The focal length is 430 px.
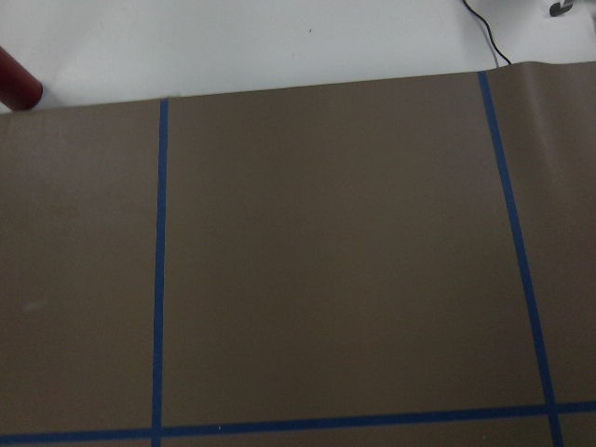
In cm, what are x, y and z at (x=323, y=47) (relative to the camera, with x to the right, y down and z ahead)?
(4.0, -28.2, 68.2)

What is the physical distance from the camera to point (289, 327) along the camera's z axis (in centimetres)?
46.9

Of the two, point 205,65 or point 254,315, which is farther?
point 205,65

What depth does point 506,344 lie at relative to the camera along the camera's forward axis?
1.485ft

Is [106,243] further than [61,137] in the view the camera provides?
No

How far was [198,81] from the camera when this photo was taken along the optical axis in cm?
67.7

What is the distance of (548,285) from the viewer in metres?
0.466

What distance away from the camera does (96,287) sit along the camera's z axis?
1.613ft

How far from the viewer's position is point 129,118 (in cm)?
54.6

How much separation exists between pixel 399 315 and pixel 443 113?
249 millimetres

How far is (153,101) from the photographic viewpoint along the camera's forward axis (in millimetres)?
552

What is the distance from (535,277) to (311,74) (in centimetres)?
42.5

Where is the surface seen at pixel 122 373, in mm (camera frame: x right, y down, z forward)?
(-189, 159, 465)

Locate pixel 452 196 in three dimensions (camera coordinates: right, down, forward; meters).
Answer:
(0.176, -0.035, 0.497)

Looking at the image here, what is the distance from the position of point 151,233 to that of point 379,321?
0.278 metres

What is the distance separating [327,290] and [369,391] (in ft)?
0.370

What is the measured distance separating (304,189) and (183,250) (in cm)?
15.7

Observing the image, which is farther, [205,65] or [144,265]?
[205,65]

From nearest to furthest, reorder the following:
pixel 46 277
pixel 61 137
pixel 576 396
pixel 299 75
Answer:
pixel 576 396
pixel 46 277
pixel 61 137
pixel 299 75

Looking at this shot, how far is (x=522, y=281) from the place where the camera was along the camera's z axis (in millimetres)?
468

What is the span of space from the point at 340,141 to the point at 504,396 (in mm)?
329

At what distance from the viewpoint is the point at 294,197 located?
1.664 ft

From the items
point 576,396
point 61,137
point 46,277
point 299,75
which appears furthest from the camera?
point 299,75
